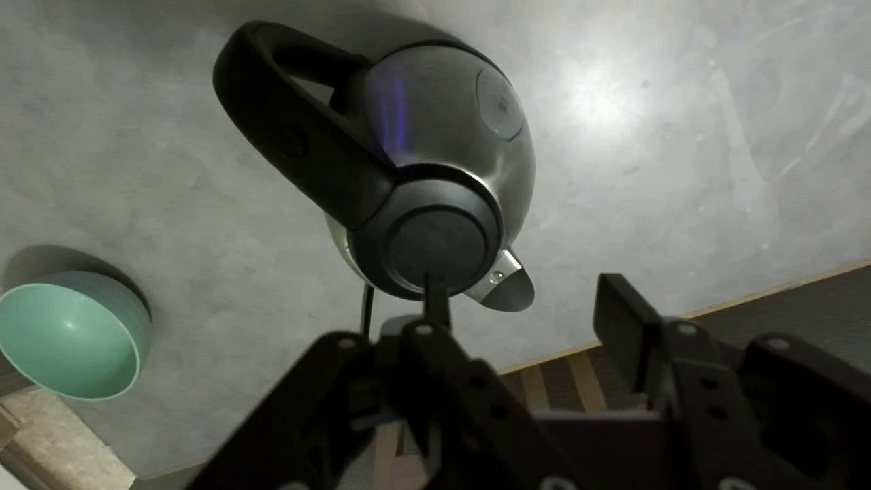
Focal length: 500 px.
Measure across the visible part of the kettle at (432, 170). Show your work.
Real span ≈ 14.7 cm
Edges: (262, 153), (533, 181)
Span in the image = √((533 − 262)² + (181 − 153)²) = 272 px
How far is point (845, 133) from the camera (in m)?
0.436
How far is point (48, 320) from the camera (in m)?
0.545
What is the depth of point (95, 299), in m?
0.487
